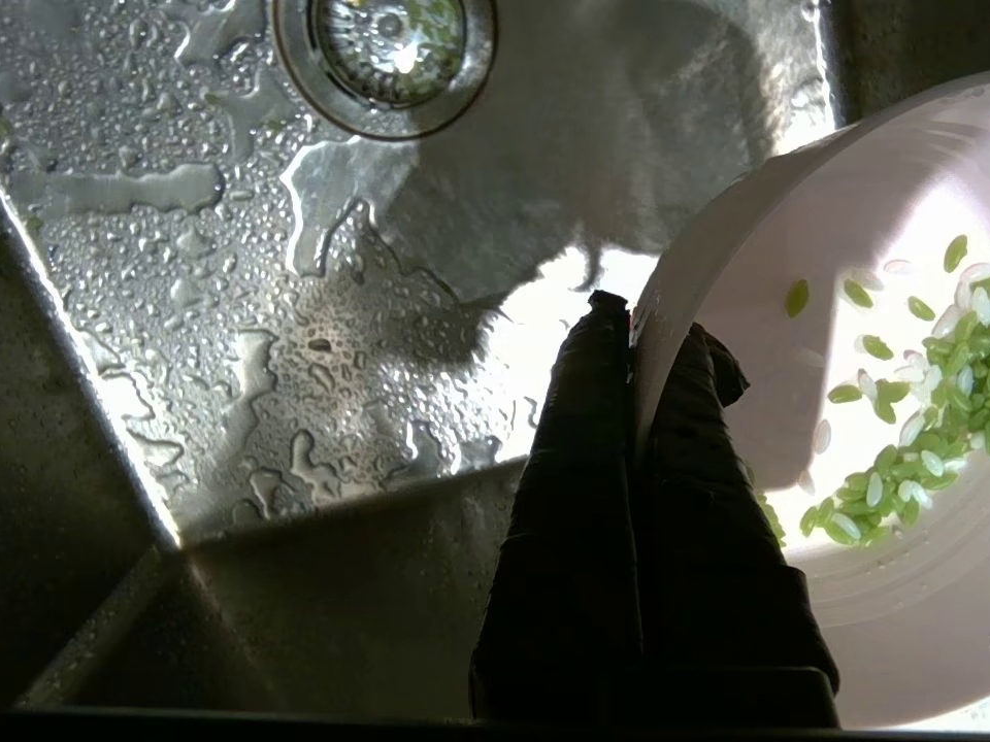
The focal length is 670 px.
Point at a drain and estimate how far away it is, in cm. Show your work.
Position in the image: (387, 58)
Edge pixels: (288, 69), (488, 69)
Apparent size = 488 - 288 = 200 px
Actual size ~ 11.1 cm
Distance from the camera = focal length * actual size / apparent size = 670 * 11.1 / 200 = 37.2 cm
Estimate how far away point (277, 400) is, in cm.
44.1
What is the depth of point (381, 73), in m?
0.378
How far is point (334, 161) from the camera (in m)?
0.392
